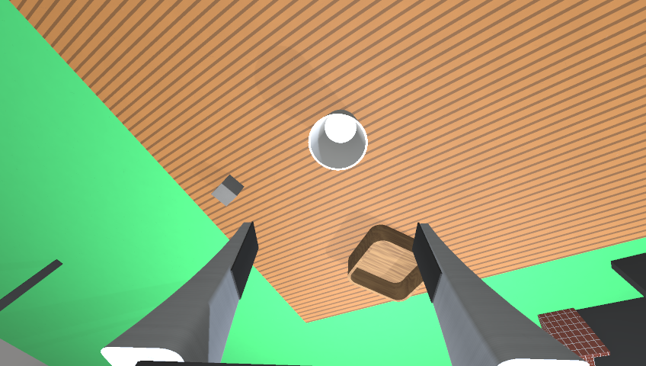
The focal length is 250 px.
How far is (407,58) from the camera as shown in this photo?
38.6 centimetres

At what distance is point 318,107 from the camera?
438mm

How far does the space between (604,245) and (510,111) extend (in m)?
0.37

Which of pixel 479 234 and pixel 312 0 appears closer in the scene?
pixel 312 0

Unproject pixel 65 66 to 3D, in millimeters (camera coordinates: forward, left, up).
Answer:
(1181, 1215, 547)

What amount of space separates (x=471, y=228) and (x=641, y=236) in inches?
12.34

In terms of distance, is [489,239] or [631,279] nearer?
[489,239]

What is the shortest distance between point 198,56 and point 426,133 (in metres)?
0.41

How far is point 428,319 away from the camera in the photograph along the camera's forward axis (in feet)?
5.79

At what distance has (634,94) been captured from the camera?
37.6cm

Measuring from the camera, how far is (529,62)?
0.37 meters

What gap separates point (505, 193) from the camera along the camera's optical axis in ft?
1.56

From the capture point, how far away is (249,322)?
6.668ft

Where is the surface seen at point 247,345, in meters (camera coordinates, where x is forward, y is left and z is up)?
(2.207, 0.661, -1.426)

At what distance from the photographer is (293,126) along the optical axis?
18.11 inches

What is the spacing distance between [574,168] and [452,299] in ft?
1.77

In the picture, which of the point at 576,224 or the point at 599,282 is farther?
the point at 599,282
